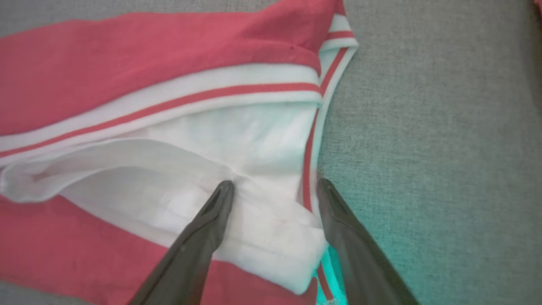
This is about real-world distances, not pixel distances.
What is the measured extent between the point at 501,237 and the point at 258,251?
0.384ft

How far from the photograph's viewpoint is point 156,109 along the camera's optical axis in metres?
0.100

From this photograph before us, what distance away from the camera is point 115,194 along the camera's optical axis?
10.1cm

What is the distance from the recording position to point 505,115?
10.2 cm

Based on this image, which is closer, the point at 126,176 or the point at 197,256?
the point at 197,256

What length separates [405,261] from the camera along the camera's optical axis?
9.8 centimetres

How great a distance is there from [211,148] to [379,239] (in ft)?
0.300

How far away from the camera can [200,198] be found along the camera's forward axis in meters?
0.097

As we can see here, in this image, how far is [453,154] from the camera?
0.101 m

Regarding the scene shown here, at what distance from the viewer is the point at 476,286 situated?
94mm

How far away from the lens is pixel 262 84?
9.4 cm

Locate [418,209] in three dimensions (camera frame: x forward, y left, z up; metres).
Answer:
(0.099, -0.071, -0.019)

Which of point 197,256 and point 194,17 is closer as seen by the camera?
point 197,256

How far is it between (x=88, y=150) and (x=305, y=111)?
107mm

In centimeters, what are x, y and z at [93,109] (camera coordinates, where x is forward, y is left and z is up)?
(10.5, 9.2, 3.1)

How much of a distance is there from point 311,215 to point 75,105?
133 mm

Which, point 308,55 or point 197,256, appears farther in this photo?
point 308,55
